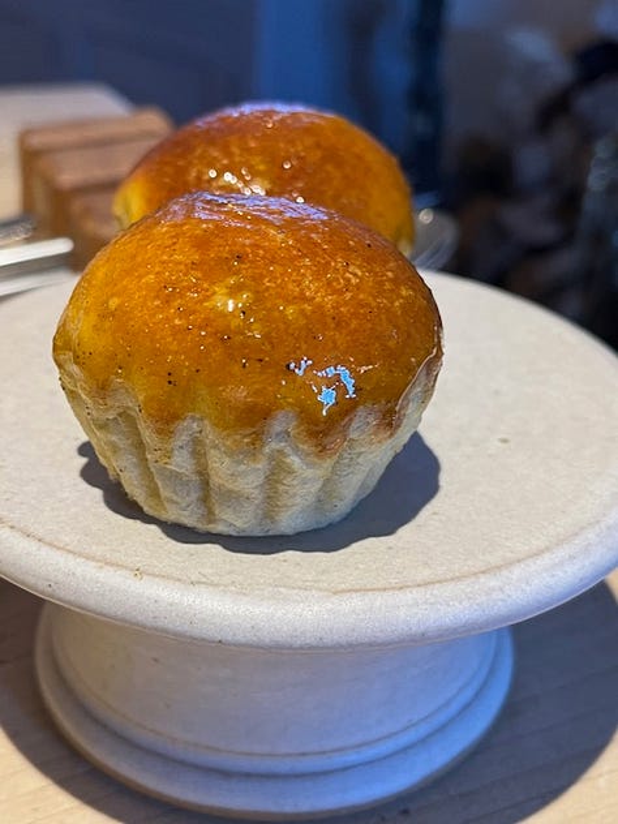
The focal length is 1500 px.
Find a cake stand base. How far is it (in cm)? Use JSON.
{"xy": [267, 713], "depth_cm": 30.9}
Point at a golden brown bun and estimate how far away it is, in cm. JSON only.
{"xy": [249, 360], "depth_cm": 28.2}
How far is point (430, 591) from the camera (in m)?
0.283
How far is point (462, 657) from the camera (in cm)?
32.8
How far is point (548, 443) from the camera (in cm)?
33.2
